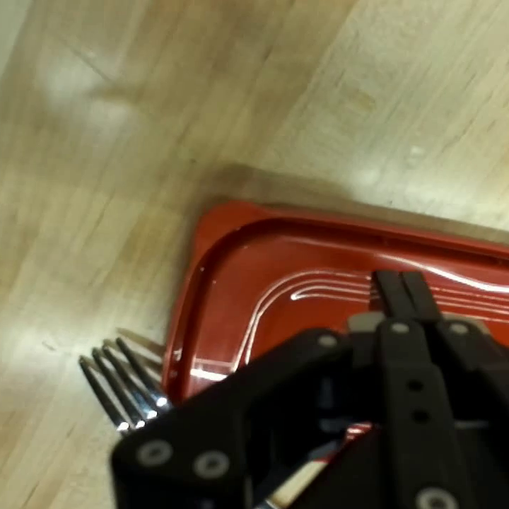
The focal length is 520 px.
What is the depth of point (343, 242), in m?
0.192
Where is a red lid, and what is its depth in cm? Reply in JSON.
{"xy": [283, 262], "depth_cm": 19.1}
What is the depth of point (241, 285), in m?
0.192
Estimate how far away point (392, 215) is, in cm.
19.7
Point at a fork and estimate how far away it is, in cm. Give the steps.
Position in the image: (142, 398)
Opposite edges: (98, 400), (146, 369)
Apparent size = sqrt((146 - 98)^2 + (400 - 369)^2) = 57 px
Actual size ≈ 2.4 cm
Depth = focal length * actual size / apparent size = 520 * 2.4 / 57 = 21.9 cm
